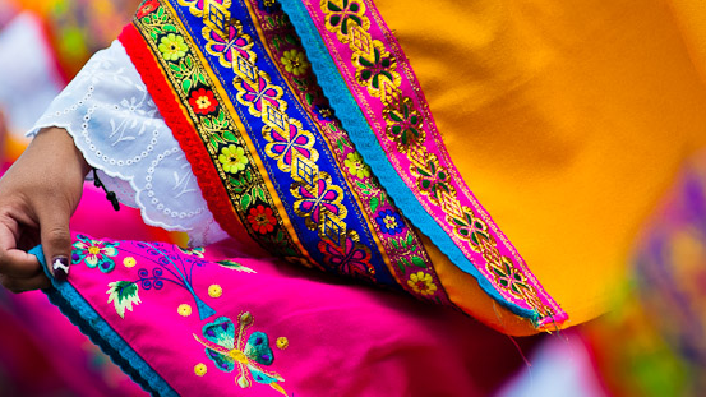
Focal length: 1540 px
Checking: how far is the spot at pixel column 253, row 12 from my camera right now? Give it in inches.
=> around 47.1in
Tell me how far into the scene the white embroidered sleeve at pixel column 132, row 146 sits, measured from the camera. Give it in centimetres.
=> around 116.2cm
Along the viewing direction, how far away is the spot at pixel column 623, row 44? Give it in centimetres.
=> around 118.5cm
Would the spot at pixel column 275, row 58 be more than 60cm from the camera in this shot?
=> yes
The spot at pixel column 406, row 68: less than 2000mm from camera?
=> yes
